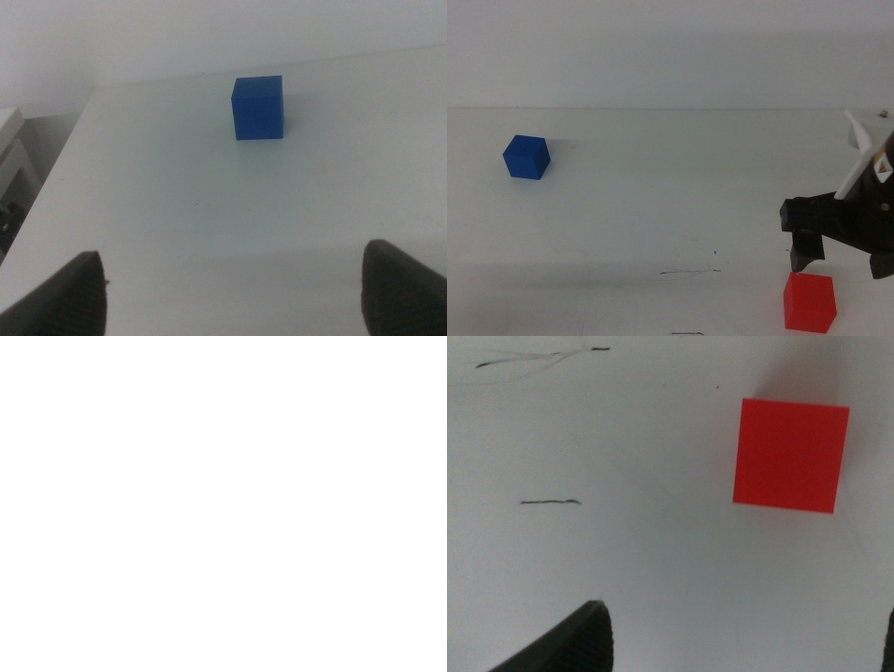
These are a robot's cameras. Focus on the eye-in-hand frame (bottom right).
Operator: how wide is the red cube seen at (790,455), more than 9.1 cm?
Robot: no
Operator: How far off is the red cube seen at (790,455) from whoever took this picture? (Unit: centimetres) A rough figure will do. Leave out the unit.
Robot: 20
